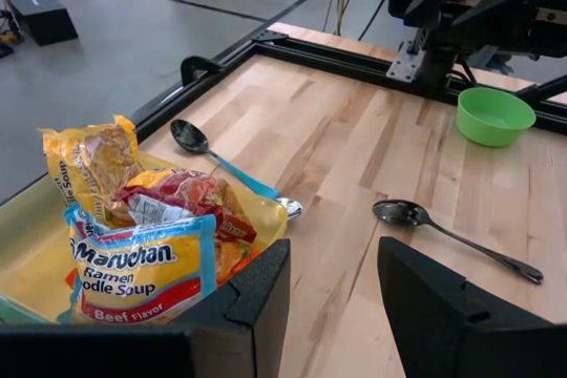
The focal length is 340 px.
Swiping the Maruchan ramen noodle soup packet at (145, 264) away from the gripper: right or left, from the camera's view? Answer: Left.
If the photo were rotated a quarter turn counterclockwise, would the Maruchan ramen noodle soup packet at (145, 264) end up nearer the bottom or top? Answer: Bottom.
